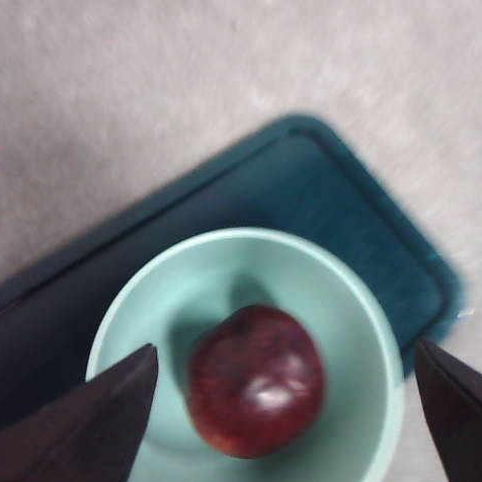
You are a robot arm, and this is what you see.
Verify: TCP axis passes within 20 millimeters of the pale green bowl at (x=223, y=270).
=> no
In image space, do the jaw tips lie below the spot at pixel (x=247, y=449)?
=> no
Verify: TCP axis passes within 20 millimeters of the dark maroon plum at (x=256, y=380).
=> no
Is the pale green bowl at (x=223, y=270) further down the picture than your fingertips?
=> no
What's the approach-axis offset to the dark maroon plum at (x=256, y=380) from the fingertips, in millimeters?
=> roughly 46 millimeters
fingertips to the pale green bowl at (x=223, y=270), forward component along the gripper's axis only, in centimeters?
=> roughly 9.6 centimeters
